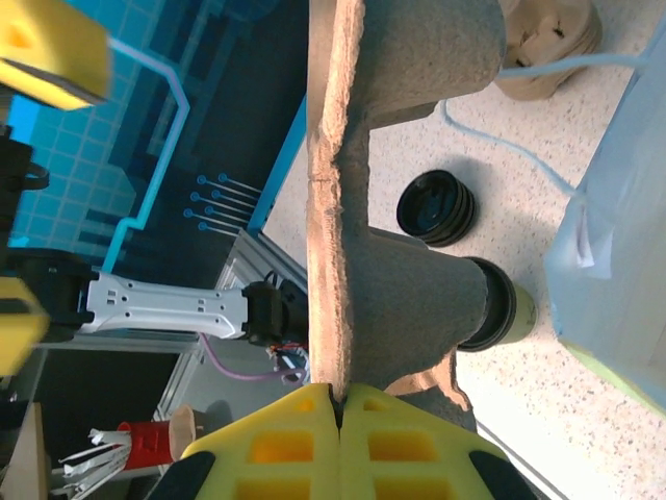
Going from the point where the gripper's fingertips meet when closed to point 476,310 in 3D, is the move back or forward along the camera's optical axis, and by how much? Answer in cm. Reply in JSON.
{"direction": "forward", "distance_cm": 1.8}

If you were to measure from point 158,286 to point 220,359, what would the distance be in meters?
0.404

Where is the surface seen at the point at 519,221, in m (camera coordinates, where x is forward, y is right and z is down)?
(0.472, 0.215, -0.038)

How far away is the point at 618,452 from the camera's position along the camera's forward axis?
14.41 inches

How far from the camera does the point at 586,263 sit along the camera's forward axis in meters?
0.197

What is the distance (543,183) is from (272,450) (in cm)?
47.7

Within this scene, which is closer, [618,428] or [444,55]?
[444,55]

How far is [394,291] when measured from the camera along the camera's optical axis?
96mm

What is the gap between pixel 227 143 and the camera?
802 millimetres

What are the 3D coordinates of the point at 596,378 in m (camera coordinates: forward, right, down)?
(0.389, 0.253, 0.120)

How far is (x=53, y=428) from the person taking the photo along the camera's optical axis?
206.3 cm

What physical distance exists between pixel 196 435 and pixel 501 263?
0.670 m

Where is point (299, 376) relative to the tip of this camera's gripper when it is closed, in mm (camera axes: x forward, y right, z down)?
(581, -60, 168)

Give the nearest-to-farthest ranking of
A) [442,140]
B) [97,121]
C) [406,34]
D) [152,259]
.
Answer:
[406,34] < [442,140] < [97,121] < [152,259]

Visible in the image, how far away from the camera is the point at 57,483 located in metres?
1.750

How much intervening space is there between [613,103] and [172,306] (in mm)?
549

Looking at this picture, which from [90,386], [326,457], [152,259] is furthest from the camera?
[90,386]

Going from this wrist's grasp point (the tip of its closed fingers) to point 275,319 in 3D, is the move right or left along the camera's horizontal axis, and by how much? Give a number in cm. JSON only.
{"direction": "left", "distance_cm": 8.7}

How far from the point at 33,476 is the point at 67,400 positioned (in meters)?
0.453

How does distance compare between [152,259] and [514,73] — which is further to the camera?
[152,259]

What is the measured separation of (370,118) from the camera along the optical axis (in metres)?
0.095

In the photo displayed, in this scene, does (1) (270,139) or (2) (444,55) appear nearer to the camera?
(2) (444,55)

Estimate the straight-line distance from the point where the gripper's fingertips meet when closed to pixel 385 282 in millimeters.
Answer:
30

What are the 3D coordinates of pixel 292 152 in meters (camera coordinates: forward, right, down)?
(0.835, -0.085, -0.208)

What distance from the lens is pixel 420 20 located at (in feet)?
0.279

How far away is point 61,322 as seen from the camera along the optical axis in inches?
16.42

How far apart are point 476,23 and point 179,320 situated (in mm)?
492
